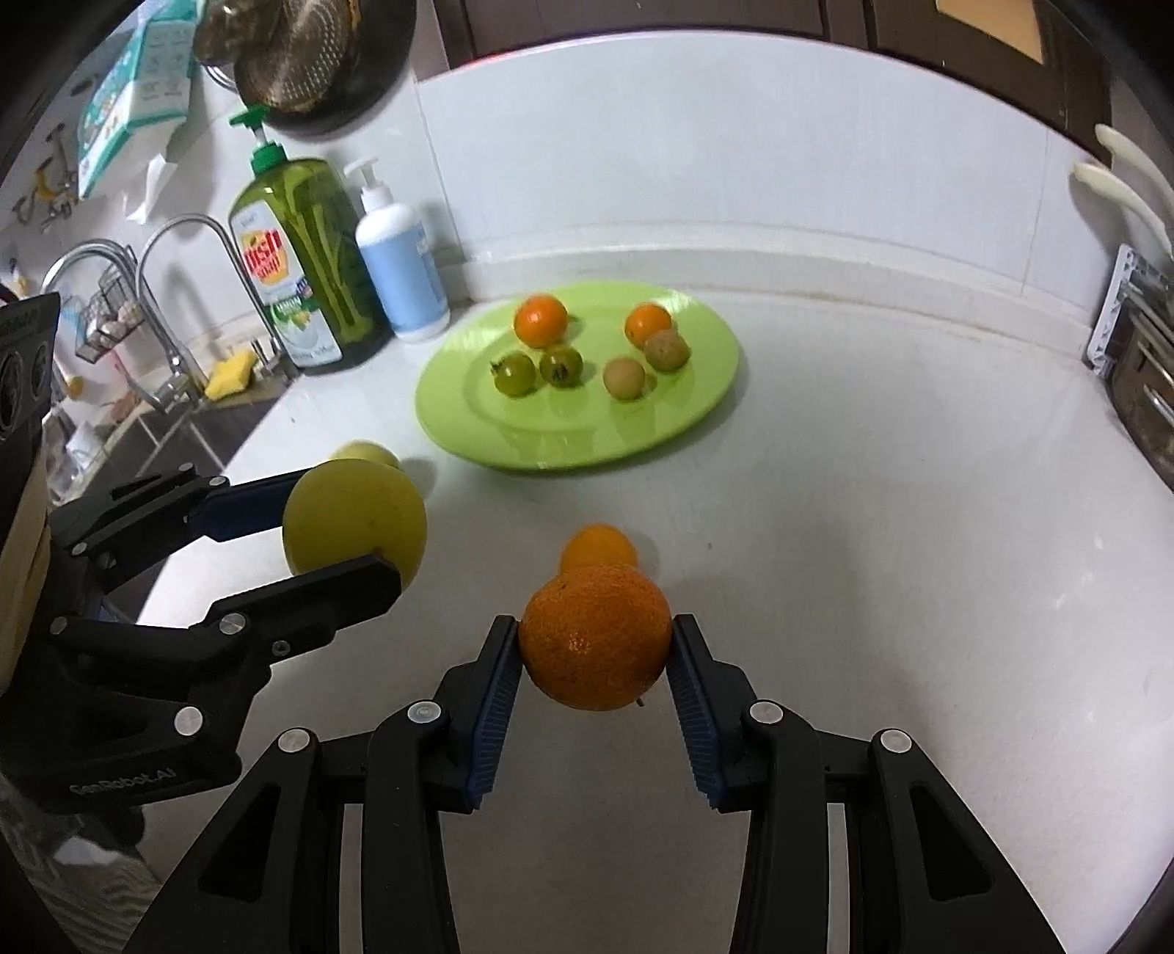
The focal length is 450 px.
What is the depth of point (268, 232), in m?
0.259
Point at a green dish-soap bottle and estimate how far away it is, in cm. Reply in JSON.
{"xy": [295, 220], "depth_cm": 26.2}
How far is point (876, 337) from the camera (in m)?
0.301
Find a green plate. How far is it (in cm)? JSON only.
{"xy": [552, 428], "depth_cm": 26.7}
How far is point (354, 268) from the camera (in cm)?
33.5
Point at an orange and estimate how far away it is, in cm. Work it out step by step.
Pixel: (596, 630)
Opposite edges: (519, 638), (670, 638)
Apparent size = 670 - 519 = 151 px
True size ≈ 3.7 cm
Distance from the camera = focal length × true size / apparent size = 450 × 3.7 / 151 = 11.0 cm
